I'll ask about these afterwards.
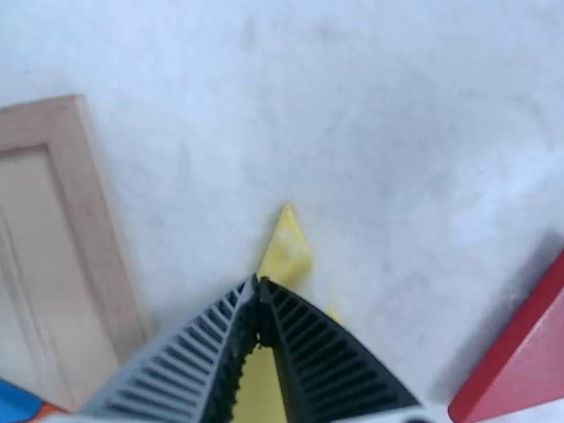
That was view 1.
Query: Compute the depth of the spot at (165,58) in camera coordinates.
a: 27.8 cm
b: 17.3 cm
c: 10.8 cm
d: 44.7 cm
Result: c
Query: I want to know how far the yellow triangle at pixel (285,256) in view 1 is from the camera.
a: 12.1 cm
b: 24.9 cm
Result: a
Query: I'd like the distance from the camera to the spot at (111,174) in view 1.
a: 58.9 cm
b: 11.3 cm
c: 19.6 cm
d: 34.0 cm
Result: b
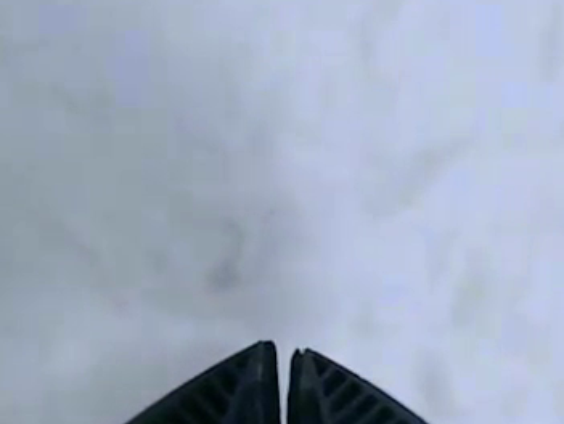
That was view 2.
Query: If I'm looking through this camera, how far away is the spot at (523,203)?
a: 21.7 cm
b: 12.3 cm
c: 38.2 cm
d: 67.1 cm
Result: b
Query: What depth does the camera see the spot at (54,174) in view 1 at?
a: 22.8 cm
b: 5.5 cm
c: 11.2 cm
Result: c
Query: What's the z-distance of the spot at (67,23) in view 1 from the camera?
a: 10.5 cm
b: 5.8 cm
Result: a
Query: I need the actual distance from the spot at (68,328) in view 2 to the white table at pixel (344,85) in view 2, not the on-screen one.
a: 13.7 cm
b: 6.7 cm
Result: b
